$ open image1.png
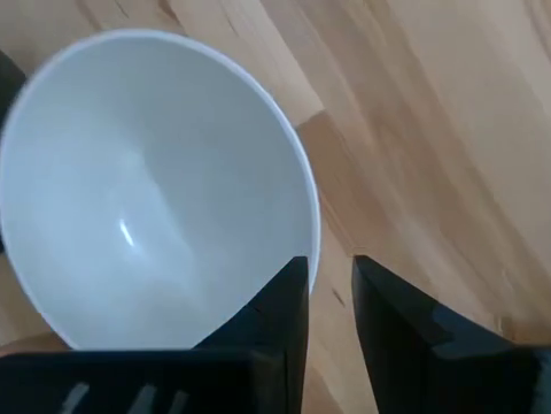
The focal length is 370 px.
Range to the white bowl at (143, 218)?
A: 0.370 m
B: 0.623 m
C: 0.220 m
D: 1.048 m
C
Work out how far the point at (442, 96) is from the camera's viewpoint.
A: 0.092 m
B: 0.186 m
B
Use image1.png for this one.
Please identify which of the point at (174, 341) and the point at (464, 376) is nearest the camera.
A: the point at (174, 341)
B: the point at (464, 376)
B
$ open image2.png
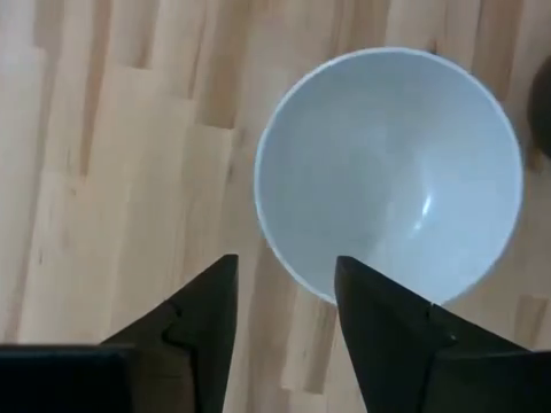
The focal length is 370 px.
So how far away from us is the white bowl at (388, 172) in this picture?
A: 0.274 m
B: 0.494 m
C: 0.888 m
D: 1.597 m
A
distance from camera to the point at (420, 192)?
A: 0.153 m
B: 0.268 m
B
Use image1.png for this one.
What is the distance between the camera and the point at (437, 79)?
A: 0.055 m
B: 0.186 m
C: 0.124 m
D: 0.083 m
B
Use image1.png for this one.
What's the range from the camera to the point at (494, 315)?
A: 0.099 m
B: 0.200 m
B
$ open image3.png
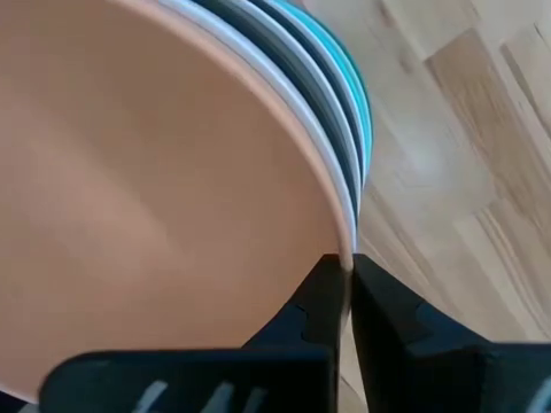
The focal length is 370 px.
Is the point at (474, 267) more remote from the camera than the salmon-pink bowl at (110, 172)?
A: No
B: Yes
B
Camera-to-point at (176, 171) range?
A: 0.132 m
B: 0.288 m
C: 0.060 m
A
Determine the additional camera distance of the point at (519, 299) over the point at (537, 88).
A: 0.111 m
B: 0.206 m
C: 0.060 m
C
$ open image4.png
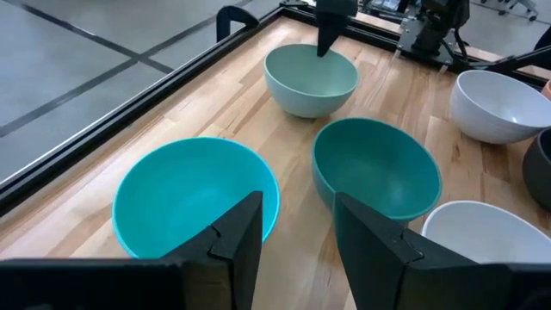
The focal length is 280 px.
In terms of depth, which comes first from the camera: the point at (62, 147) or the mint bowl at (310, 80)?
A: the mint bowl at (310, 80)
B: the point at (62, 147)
B
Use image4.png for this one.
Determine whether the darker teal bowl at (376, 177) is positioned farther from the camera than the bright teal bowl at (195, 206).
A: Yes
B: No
A
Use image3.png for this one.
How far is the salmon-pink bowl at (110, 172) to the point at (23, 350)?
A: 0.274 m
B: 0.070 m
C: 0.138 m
B
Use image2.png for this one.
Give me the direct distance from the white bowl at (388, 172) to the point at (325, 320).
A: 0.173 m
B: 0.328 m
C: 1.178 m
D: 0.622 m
A
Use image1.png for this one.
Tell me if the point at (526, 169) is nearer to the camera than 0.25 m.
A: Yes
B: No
A
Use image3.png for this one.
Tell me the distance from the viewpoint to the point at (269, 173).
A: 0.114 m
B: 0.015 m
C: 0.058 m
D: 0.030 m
A
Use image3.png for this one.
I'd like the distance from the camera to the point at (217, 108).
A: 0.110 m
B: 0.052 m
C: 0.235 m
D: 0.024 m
A
